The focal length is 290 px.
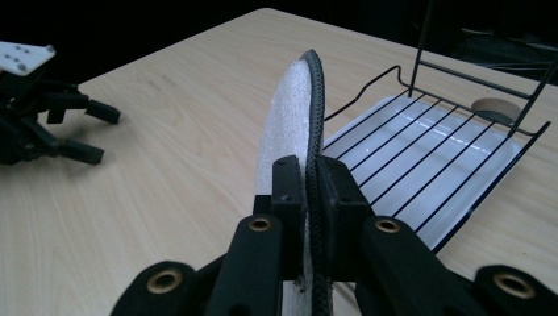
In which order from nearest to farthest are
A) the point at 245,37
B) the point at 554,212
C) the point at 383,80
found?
the point at 554,212
the point at 383,80
the point at 245,37

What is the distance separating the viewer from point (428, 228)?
224 mm

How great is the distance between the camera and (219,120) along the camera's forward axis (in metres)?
0.38

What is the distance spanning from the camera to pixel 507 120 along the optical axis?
32.0 cm

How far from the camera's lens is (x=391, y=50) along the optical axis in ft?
1.45

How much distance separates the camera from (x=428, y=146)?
28.6cm

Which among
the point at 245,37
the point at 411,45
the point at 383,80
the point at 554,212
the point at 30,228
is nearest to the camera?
the point at 554,212

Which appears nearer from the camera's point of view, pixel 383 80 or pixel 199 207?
pixel 199 207

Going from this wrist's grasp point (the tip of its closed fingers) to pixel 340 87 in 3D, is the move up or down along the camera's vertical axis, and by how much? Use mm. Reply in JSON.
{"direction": "up", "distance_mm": 103}

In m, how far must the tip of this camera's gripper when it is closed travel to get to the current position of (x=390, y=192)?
0.17

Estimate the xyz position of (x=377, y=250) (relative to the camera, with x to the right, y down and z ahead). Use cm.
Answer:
(2.1, 2.0, 6.1)

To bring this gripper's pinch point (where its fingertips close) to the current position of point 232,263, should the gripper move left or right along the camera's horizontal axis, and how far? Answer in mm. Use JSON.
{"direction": "left", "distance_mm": 18}

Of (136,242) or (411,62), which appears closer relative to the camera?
(136,242)

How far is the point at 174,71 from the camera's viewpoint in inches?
19.72

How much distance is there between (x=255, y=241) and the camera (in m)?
0.06

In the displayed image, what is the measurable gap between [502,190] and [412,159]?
7.6 centimetres

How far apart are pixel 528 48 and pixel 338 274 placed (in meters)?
1.80

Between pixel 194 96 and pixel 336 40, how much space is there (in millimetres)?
261

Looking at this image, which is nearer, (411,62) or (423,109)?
(423,109)

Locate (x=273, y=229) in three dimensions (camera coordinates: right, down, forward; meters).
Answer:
(-0.001, 0.017, 0.067)

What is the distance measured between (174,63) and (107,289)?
405mm

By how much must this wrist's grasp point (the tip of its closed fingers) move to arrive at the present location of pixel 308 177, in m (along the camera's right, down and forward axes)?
(0.002, 0.000, -0.012)

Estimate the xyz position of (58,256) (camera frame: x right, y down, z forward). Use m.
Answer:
(-0.207, 0.093, 0.267)

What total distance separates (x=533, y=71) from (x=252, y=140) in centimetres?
146.0

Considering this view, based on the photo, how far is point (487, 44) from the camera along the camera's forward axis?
142.5 cm

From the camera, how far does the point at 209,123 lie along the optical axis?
1.239 ft

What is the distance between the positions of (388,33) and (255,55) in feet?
3.13
